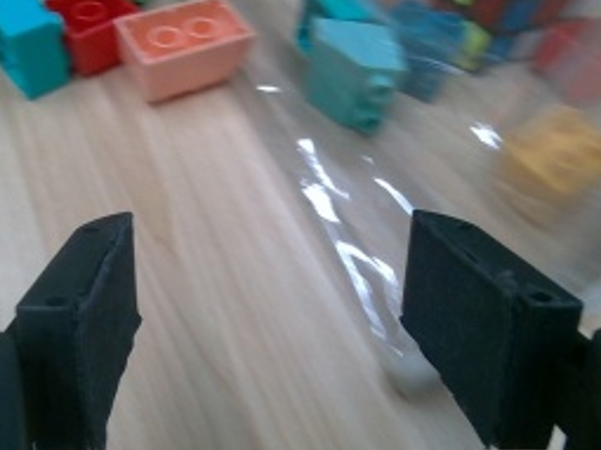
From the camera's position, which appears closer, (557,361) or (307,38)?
(557,361)

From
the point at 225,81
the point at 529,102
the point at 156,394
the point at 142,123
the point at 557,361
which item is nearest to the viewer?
the point at 557,361

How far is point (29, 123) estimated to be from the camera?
190mm

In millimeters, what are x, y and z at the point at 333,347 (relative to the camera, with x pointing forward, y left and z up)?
(160, -9, -37)

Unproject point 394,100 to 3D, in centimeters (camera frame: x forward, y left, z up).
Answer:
(22.9, -4.0, 5.4)

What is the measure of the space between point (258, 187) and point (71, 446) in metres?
0.131

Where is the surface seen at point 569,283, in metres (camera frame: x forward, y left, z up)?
(0.188, -0.090, -0.020)

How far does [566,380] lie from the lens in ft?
0.252

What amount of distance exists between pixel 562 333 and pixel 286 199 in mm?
123

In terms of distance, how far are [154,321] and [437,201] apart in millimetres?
113

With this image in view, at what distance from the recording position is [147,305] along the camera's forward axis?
0.157m

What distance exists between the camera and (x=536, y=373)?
0.079 m

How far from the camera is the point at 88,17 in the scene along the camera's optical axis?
208 millimetres

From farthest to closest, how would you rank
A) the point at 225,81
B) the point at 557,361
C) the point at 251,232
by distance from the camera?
the point at 225,81 > the point at 251,232 > the point at 557,361

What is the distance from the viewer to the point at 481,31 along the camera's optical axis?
0.235m

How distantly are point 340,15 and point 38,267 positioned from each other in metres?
0.148

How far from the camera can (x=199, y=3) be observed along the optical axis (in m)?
0.210

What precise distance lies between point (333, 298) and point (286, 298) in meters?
0.015

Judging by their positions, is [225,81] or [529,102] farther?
[529,102]

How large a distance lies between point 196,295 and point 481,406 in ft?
0.325

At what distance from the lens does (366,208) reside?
0.193 metres

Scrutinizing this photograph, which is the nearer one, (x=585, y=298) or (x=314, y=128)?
(x=585, y=298)

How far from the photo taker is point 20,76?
188mm
